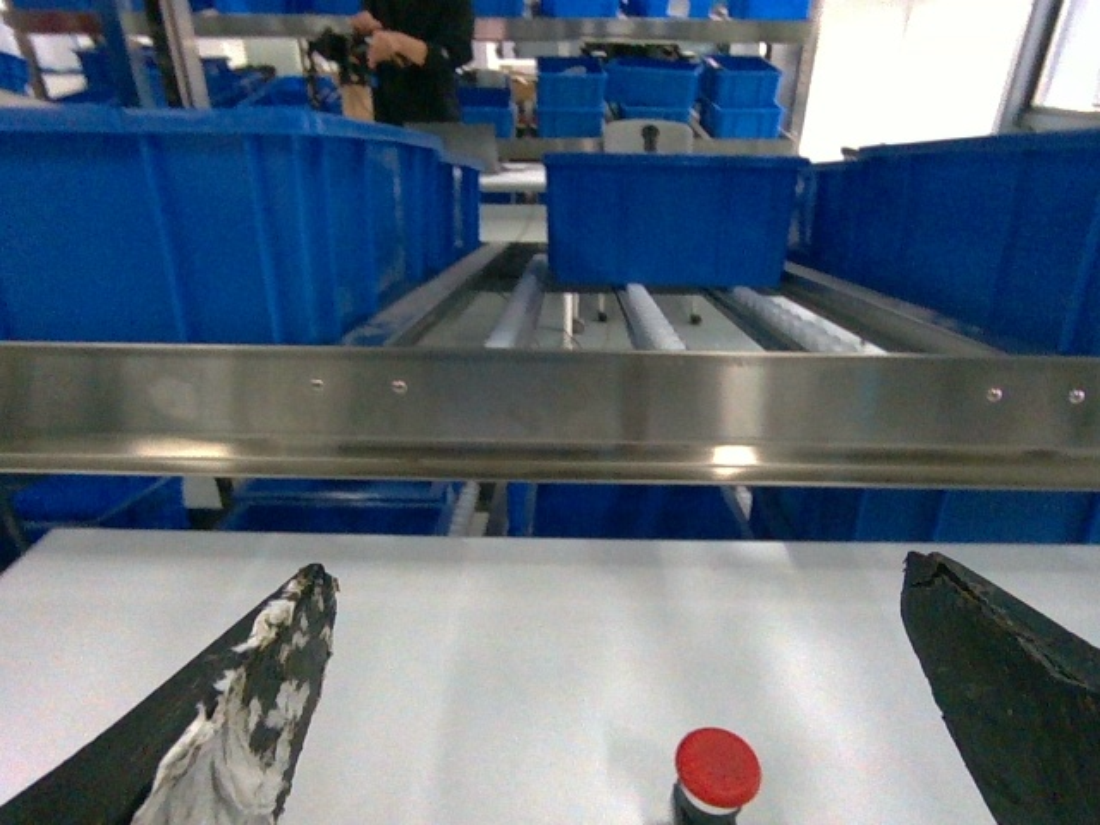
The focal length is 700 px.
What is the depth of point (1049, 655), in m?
0.076
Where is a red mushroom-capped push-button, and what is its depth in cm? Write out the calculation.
Pixel: (715, 767)
Edge pixels: (676, 776), (760, 776)
Size in the image = 760 - 676 = 84 px
Actual size ~ 3.7 cm
Depth = focal length * actual size / size in the image = 700 * 3.7 / 84 = 30.8 cm
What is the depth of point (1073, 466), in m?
0.502
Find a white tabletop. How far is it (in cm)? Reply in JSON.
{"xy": [514, 653], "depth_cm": 46.0}
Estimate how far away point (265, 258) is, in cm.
45.5
